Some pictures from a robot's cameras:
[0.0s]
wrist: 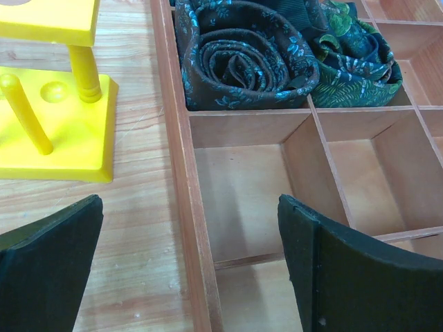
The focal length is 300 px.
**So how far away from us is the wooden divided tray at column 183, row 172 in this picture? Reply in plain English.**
Estimated at 0.162 meters.

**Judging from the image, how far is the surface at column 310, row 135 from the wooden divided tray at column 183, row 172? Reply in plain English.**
Close to 0.090 meters.

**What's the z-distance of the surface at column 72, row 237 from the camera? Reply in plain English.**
That's 0.110 meters.

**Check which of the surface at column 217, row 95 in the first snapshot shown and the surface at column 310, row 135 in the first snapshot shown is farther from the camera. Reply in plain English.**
Farther: the surface at column 310, row 135 in the first snapshot shown

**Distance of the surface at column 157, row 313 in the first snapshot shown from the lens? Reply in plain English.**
Roughly 0.171 meters from the viewpoint.

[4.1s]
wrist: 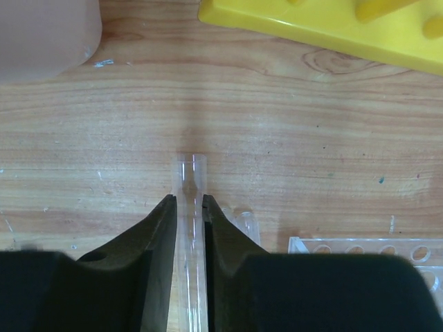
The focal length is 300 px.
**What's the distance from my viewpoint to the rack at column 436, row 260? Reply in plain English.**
I'd say 0.185 meters.

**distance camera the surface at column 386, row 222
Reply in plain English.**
0.177 meters from the camera.

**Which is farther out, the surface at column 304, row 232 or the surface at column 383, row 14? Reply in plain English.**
The surface at column 304, row 232 is deeper.

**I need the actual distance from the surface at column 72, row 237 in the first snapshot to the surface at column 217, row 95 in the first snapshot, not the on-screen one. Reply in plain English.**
0.099 meters or so.

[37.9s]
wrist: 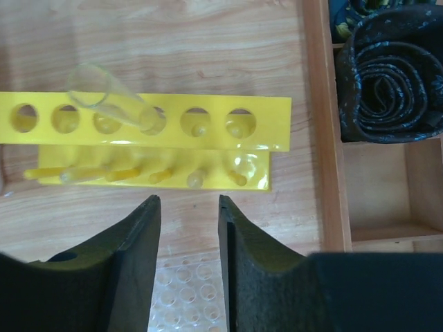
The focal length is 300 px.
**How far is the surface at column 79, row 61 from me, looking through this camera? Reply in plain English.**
Somewhere near 0.297 meters.

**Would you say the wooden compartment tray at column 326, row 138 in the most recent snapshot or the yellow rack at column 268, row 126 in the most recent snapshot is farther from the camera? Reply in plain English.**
The wooden compartment tray is further.

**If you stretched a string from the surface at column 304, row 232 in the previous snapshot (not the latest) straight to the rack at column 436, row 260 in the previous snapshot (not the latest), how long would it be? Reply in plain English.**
Close to 0.084 meters.

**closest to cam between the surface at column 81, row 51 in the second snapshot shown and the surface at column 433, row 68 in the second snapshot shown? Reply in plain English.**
The surface at column 81, row 51 in the second snapshot shown is in front.

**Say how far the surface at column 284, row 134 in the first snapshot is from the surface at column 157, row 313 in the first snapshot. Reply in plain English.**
Roughly 0.143 meters in a straight line.

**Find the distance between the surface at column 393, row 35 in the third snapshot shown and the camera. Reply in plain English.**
About 0.237 meters from the camera.

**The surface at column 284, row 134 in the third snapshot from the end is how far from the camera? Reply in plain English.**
Looks like 0.216 meters.

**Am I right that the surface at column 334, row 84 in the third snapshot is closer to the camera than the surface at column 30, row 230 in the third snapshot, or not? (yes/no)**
Yes.

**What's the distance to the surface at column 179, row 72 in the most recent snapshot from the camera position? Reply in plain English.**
It's about 0.300 meters away.

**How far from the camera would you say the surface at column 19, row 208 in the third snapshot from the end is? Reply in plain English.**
The camera is 0.172 meters from the surface at column 19, row 208 in the third snapshot from the end.

